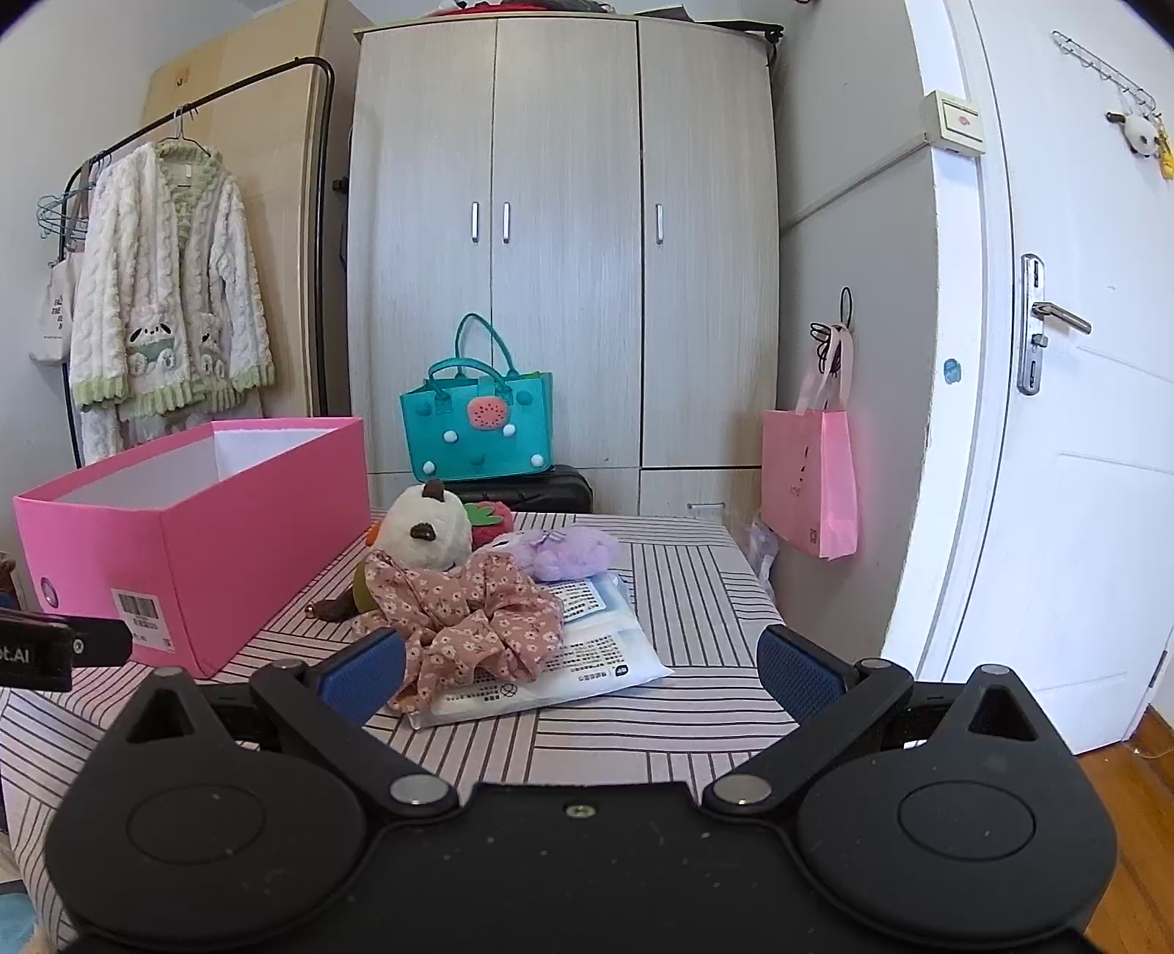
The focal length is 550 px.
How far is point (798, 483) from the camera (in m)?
1.01
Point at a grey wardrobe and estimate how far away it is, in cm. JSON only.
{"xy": [564, 177], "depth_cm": 111.2}
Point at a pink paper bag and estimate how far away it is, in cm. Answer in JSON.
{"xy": [808, 481], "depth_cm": 95.6}
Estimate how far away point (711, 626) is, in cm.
36.3
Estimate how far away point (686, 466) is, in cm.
135.0
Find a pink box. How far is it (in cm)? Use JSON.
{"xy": [202, 528], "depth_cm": 27.0}
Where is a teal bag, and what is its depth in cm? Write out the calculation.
Pixel: (467, 428)
Edge pixels: (401, 400), (551, 391)
Span in pixels = √((551 - 401)² + (400 - 391)²) = 150 px
True span ≈ 31.2 cm
Distance from the camera = focal length · true span / span in pixels = 550 · 31.2 / 150 = 114.4 cm
